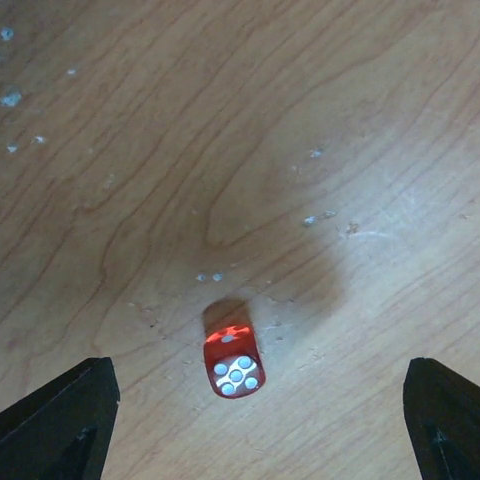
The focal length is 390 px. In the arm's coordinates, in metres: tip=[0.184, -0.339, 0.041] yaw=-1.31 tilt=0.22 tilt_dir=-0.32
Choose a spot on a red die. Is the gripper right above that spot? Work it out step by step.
Red die: at (232, 357)
Going straight down, the gripper lands at: (253, 348)
Offset right in the picture ≈ -0.007 m
Offset up in the picture ≈ -0.001 m
Picture right, in the arm's axes = (cos(yaw), sin(yaw)) = (cos(-1.31), sin(-1.31)) = (0.258, -0.966)
Picture up, in the arm's axes = (-sin(yaw), cos(yaw)) = (0.966, 0.258)
Move = offset right · picture right + offset up · picture up = -0.007 · (0.258, -0.966) + (-0.001) · (0.966, 0.258) = (-0.003, 0.007) m
New position = tip + move = (0.184, -0.339) + (-0.003, 0.007) = (0.181, -0.332) m
Length of the move = √((-0.003)² + 0.007²) = 0.008 m
Lined up (within 0.02 m)? 0.008 < 0.02, so yes
